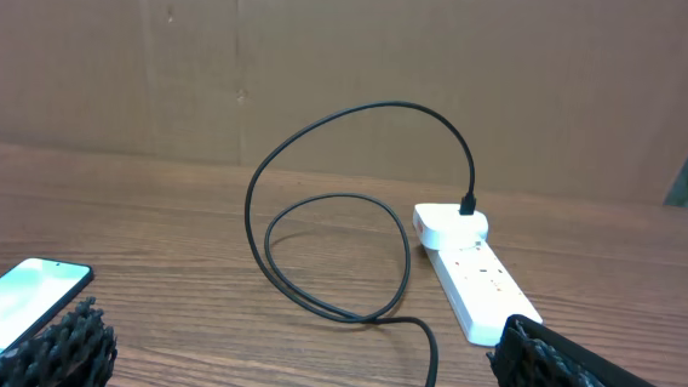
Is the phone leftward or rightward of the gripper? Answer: left
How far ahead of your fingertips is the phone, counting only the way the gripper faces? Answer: 17.8 cm
